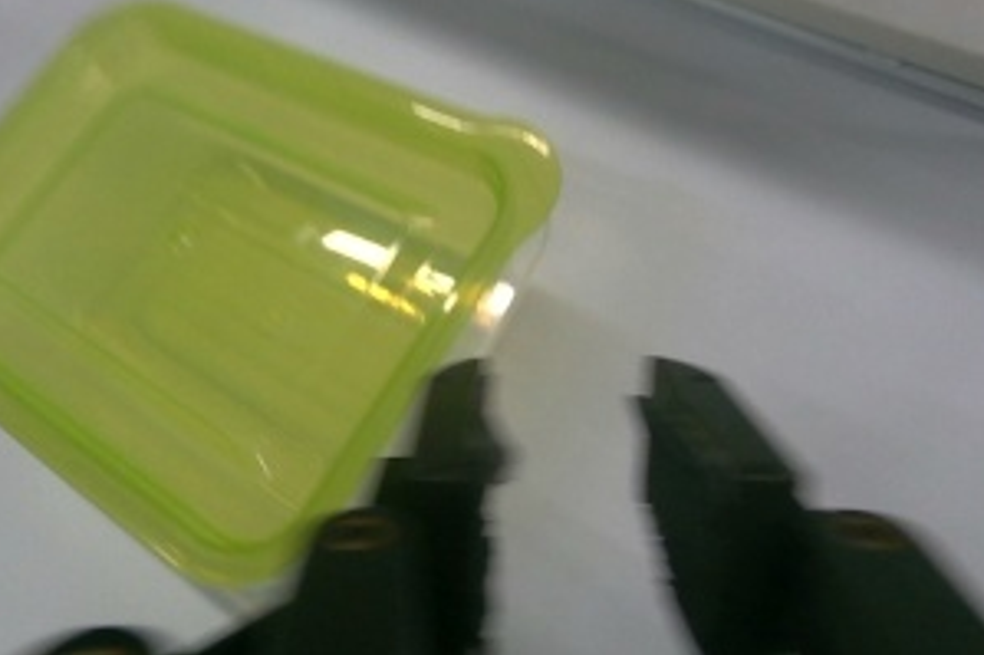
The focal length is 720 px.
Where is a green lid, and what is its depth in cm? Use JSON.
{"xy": [189, 278], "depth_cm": 22.2}
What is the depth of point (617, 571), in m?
0.166
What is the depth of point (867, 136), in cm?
18.9
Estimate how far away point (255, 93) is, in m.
0.242
